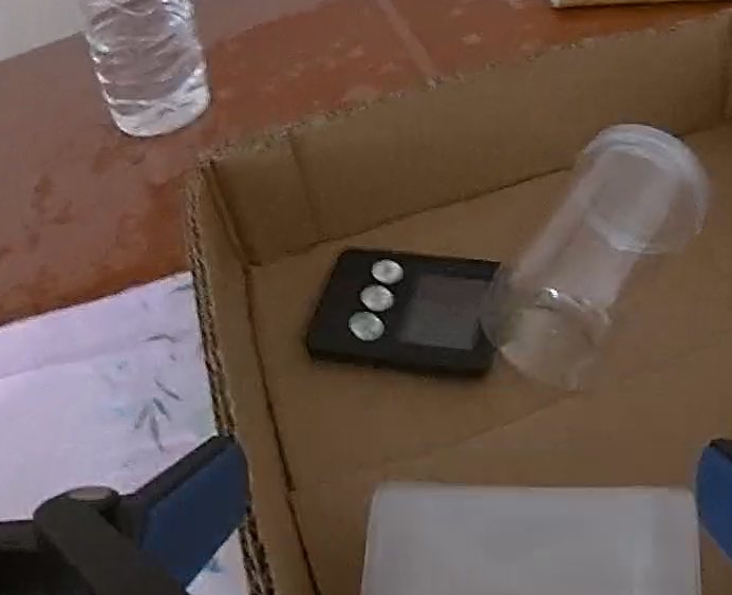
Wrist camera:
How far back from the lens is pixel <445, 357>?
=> approximately 268mm
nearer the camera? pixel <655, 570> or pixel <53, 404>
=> pixel <655, 570>
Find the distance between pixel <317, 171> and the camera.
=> approximately 306mm
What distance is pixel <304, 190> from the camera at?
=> approximately 309mm
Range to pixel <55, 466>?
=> approximately 283mm
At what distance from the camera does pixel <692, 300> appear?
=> approximately 280mm
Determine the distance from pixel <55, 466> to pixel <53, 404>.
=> approximately 30mm
